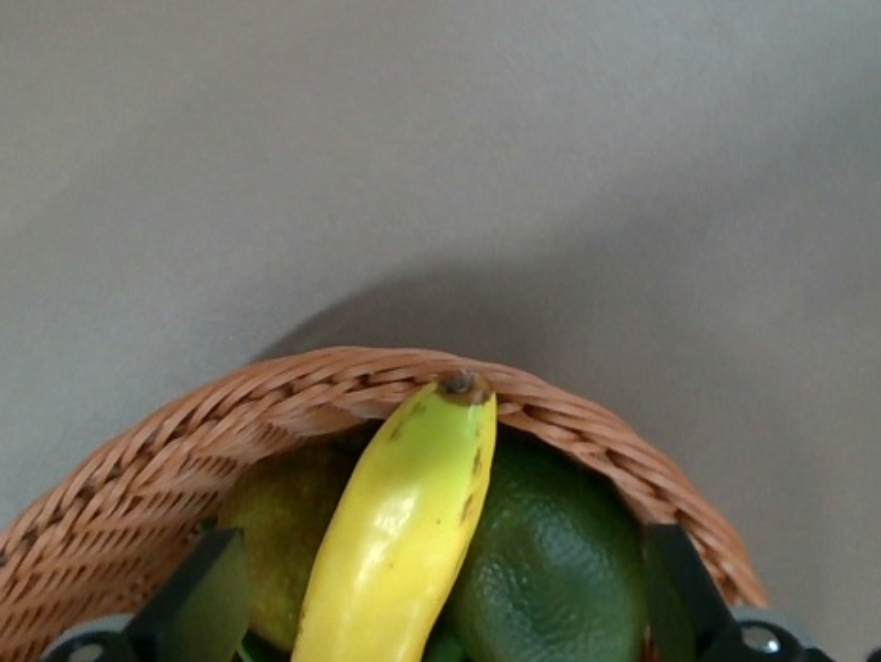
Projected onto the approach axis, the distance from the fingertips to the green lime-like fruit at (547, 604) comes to 3.9 centimetres.
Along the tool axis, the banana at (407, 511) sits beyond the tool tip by 1.9 centimetres.
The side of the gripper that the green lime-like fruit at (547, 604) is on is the right.
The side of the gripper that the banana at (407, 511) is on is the left.
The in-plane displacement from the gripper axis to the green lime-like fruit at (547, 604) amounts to 2.6 centimetres right and 3.8 centimetres down.
